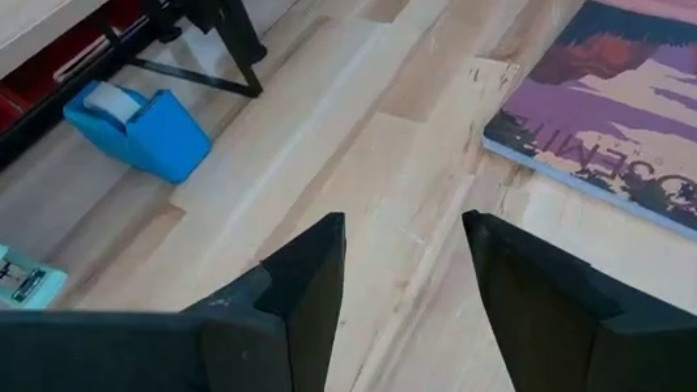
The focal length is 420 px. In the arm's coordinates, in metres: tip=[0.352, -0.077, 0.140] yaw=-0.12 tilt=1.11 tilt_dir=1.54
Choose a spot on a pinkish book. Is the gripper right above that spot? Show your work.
Pinkish book: pixel (636, 116)
Spot straight below the gripper: (431, 387)
Offset right in the picture ≈ 0.153 m
Offset up in the picture ≈ 0.150 m
Picture right, in the arm's axes = (cos(yaw), sin(yaw)) = (cos(-0.12), sin(-0.12)) = (0.993, -0.120)
Picture up, in the arm's axes = (-sin(yaw), cos(yaw)) = (0.120, 0.993)
Move = offset right × picture right + offset up × picture up = 0.153 × (0.993, -0.120) + 0.150 × (0.120, 0.993) = (0.170, 0.131) m
New position = tip + move = (0.352, -0.077) + (0.170, 0.131) = (0.522, 0.054) m
Length of the move = √(0.170² + 0.131²) = 0.215 m
Lined up (within 0.02 m)? 0.215 ≥ 0.02, so no
